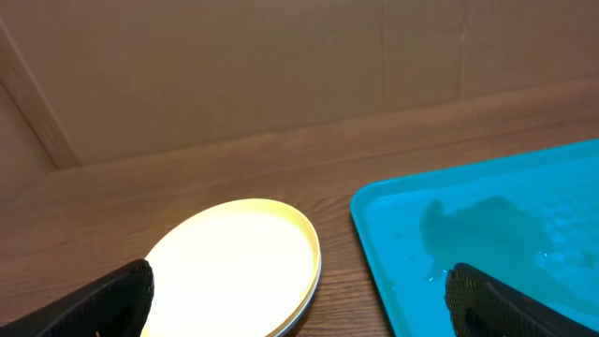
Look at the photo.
In order to align with the turquoise tray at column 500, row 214, should the arm translate left or right? Reply in plain English.
To line up with the turquoise tray, the gripper must shift right.
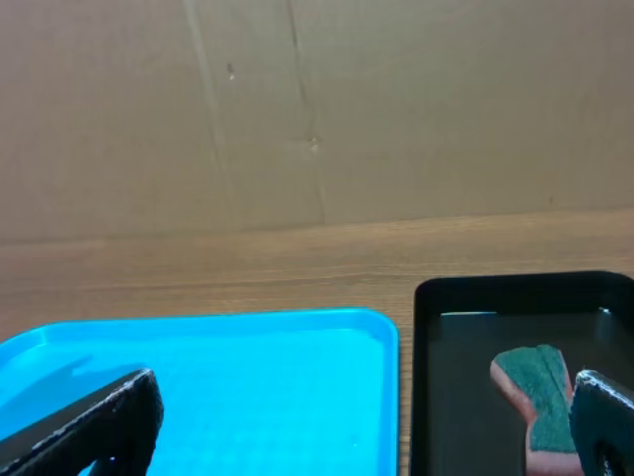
In order to align with the black tray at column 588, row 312, should the arm translate left or right? Reply in plain English.
To line up with the black tray, the gripper must shift right.
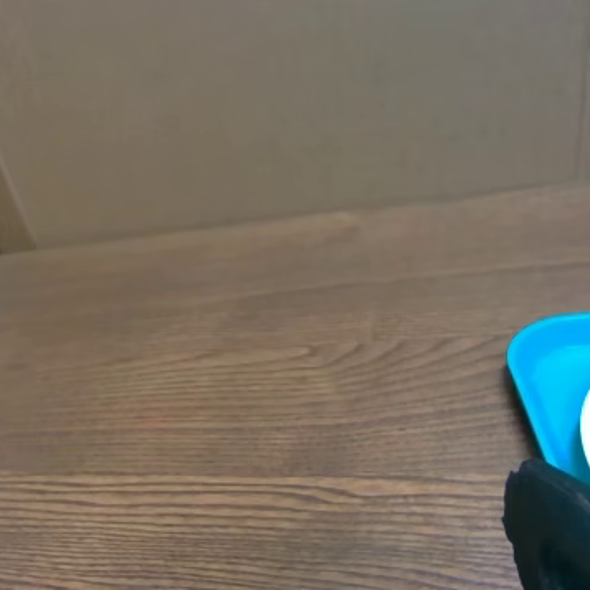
In order to align with the finely textured plastic tray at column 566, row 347, should the arm translate left or right? Reply in plain English.
To line up with the finely textured plastic tray, the gripper must shift right.
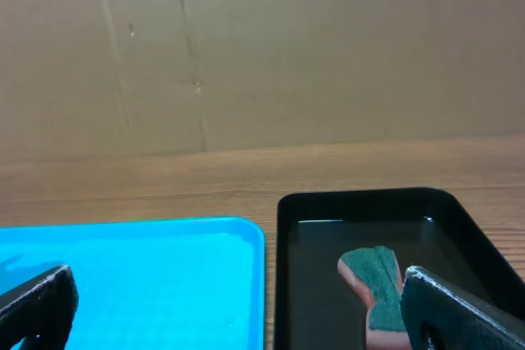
In order to align with the black tray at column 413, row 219, should the arm translate left or right? Reply in plain English.
To line up with the black tray, the gripper must shift right.
